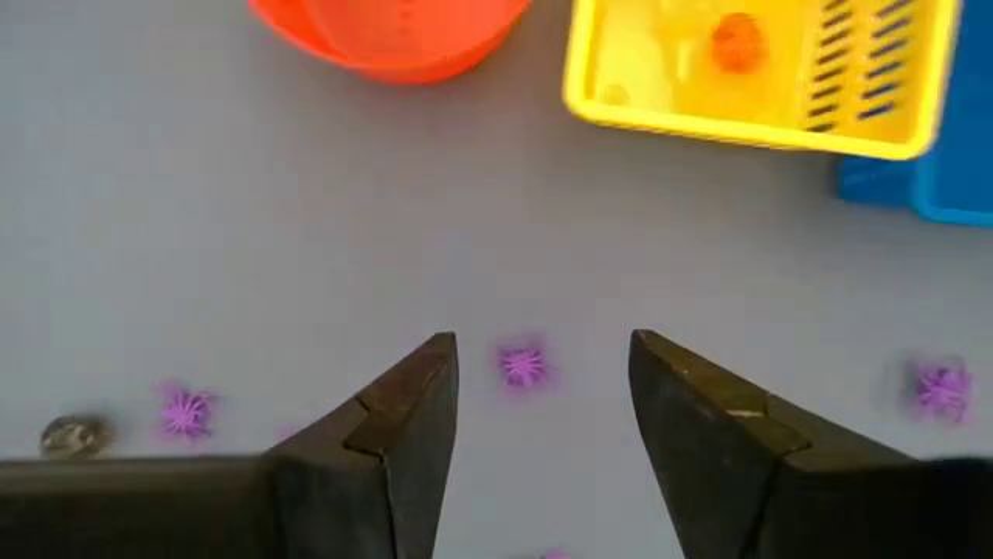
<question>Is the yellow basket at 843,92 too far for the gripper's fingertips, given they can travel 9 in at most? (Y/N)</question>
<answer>N.</answer>
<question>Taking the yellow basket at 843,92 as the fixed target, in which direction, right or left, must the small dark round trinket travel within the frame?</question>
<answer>Right.</answer>
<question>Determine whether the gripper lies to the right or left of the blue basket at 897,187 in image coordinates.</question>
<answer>Left.</answer>
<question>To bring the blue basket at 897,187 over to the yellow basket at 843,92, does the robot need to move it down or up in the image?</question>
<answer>Up.</answer>
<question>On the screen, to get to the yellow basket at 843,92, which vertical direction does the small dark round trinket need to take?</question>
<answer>Up.</answer>
